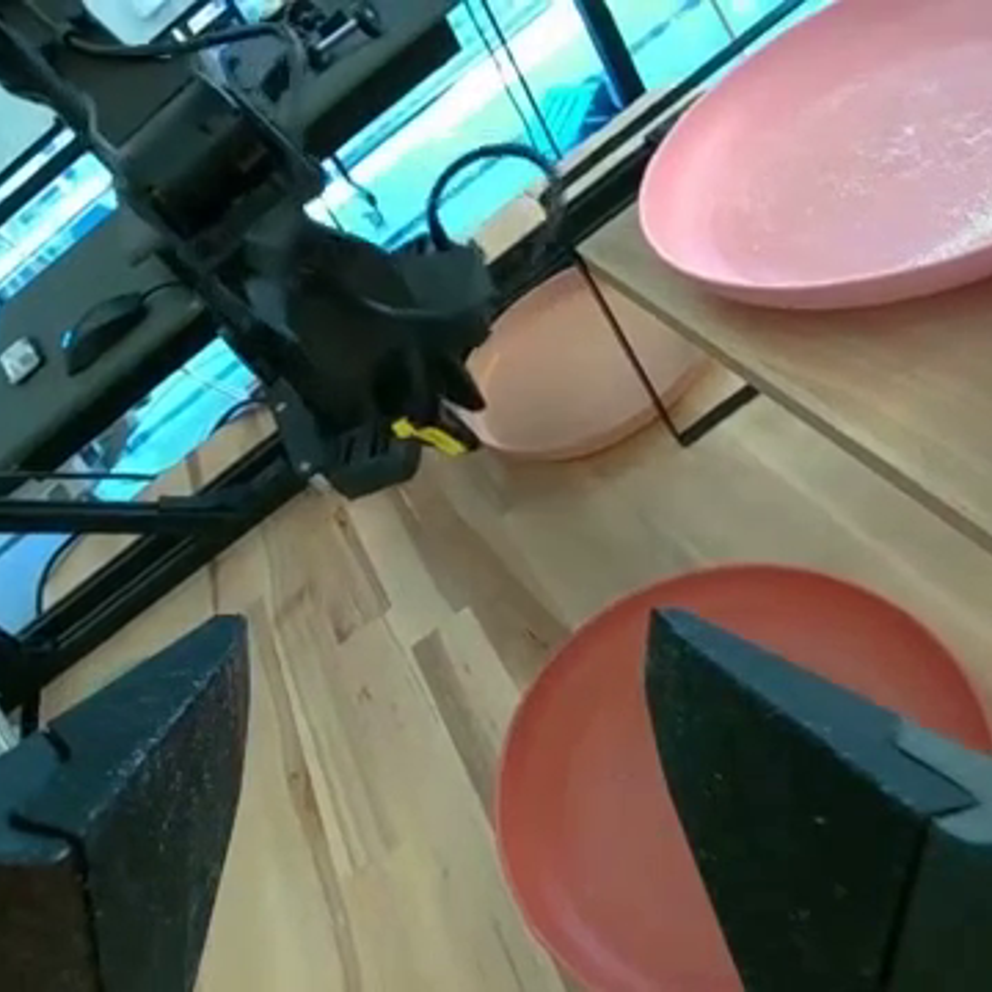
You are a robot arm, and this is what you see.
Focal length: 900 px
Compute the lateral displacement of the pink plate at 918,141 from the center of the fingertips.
From here, 206 mm right.
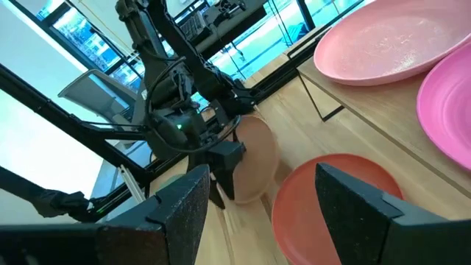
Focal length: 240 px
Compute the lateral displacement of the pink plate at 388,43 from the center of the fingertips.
From here, 206 mm right.
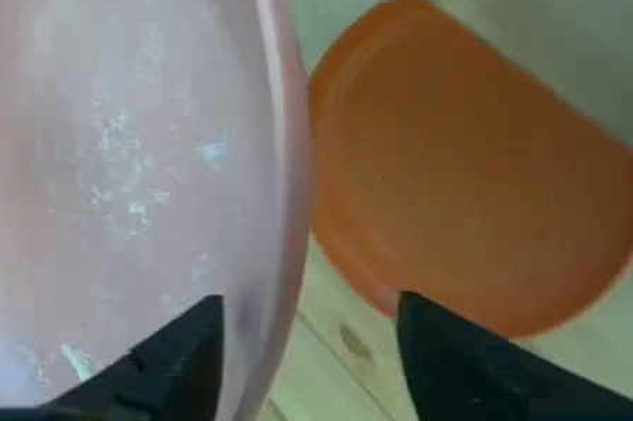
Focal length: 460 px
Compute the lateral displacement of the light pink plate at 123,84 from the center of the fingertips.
From here, 58 mm left.
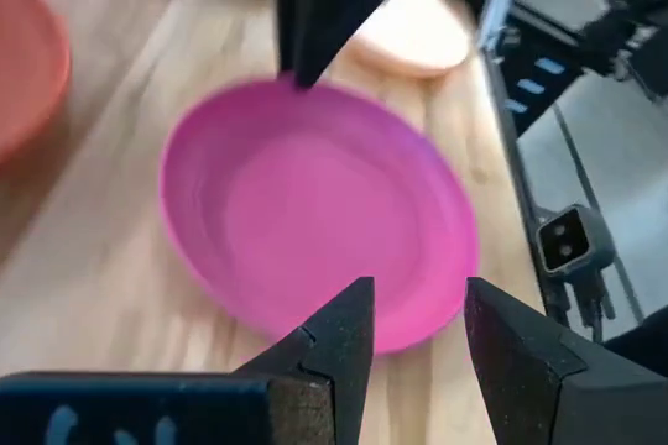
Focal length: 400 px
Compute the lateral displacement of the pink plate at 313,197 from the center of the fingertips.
From here, 59 mm left.
